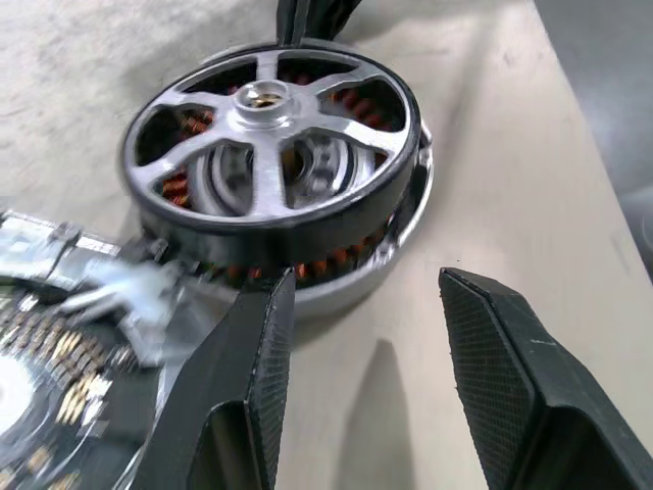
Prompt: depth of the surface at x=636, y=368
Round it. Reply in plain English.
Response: 4 in, roughly.

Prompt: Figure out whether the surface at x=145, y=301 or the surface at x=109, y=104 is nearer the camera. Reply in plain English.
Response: The surface at x=145, y=301 sits closer.

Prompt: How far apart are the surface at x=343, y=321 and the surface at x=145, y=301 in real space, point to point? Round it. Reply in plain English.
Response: Close to 2 in.

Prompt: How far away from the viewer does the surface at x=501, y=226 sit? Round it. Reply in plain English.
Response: The depth is 5 in.

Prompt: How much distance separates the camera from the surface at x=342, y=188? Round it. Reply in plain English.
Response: Around 4 in.

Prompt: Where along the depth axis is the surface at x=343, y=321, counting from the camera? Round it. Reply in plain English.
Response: That's 5 in.

